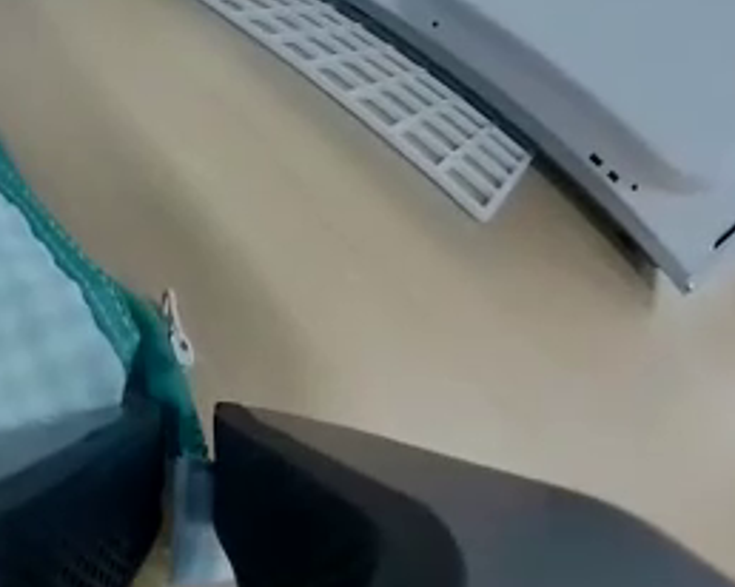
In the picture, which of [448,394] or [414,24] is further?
[414,24]

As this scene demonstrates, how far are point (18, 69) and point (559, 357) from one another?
30.3 cm

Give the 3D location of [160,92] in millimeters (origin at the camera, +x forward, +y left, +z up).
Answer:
(180, 97, 99)

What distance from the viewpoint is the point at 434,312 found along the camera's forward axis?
0.643ft

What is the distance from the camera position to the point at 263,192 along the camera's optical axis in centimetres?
18.0

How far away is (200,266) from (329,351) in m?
0.054

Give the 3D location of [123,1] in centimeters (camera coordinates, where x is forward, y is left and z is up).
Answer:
(21.0, 14.8, 19.4)

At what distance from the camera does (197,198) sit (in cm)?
15.9

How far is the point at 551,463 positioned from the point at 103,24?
1.051 feet

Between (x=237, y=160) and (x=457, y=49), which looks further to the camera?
(x=457, y=49)

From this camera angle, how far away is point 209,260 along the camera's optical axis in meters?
0.148

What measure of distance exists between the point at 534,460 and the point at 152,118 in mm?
220

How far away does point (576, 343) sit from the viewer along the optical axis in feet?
0.792

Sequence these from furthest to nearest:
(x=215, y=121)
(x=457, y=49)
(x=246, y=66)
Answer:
(x=457, y=49) → (x=246, y=66) → (x=215, y=121)

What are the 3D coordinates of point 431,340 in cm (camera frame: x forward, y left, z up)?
(18.6, -2.6, -1.9)

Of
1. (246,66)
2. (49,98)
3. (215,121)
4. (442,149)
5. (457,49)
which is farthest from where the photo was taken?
(457,49)

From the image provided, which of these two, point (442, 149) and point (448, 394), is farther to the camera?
point (442, 149)

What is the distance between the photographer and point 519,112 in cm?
31.3

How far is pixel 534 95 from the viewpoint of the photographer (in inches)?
11.66

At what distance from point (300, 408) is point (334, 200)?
100 mm

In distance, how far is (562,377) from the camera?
0.220m

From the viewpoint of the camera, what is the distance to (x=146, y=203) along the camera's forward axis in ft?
0.474

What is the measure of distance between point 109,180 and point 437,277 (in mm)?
149
